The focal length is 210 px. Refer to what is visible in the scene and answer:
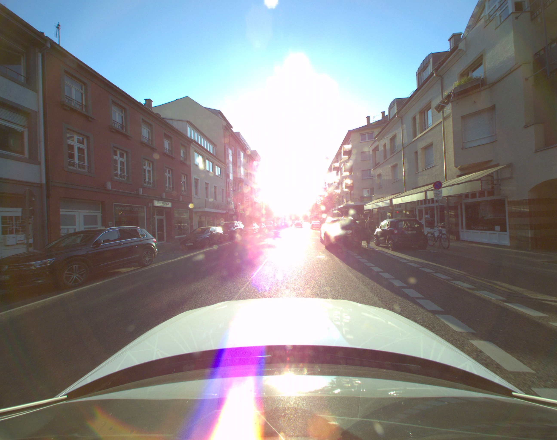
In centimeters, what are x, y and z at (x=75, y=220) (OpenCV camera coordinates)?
(-1035, 9, 1041)

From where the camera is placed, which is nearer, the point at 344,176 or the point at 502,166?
the point at 502,166

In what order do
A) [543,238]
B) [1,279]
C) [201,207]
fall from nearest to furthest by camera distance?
1. [1,279]
2. [543,238]
3. [201,207]

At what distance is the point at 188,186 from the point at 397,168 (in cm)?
2019

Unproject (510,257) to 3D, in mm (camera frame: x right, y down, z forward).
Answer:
(7934, 1332, 7257)

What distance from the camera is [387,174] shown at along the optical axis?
21504mm

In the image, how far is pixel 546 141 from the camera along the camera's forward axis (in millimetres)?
8583

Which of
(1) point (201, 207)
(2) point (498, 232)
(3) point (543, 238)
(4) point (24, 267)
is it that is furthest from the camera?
(1) point (201, 207)

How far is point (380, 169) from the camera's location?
2344cm

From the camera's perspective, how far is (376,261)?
7645 mm

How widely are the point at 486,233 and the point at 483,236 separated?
0.22 metres

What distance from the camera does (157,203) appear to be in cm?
1571

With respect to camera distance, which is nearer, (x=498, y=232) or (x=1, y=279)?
(x=1, y=279)

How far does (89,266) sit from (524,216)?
1590 centimetres

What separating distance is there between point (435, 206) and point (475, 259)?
8405 mm

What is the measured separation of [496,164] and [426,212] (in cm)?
769

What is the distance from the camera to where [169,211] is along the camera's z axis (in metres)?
17.5

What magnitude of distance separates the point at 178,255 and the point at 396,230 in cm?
1134

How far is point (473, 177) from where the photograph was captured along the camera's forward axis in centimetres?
953

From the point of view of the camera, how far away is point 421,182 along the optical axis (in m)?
15.6

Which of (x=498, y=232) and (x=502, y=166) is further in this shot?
(x=498, y=232)

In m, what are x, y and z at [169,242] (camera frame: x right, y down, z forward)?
(-9.52, 1.93, 17.51)

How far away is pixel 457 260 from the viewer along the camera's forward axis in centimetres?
728
